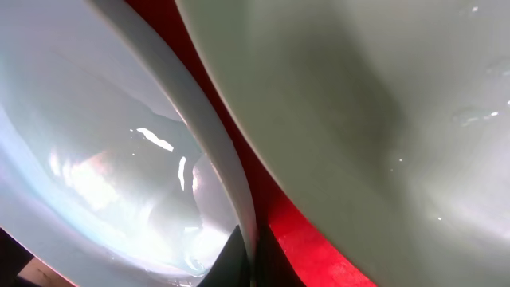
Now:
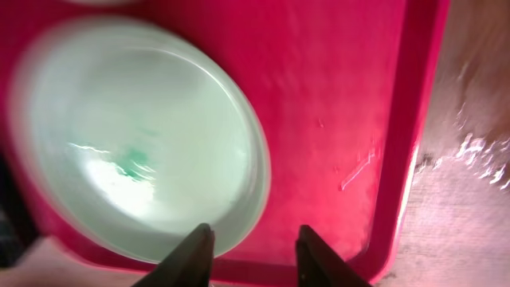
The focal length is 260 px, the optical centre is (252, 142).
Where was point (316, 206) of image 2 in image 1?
out of view
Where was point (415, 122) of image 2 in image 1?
out of view
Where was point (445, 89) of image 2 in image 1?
out of view
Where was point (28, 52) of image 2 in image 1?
out of view
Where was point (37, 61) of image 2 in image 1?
out of view
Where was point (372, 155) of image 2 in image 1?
out of view
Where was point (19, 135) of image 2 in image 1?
out of view
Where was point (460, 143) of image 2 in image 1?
out of view
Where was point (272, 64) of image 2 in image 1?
out of view
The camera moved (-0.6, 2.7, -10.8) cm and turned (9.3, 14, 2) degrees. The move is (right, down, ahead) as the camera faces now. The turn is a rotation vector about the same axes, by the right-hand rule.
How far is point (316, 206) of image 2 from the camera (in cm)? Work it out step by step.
In image 1: out of view, so can't triangulate
Estimated depth ≈ 19.9 cm
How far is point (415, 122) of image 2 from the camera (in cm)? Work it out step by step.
In image 1: out of view, so can't triangulate
Estimated depth ≈ 15.5 cm
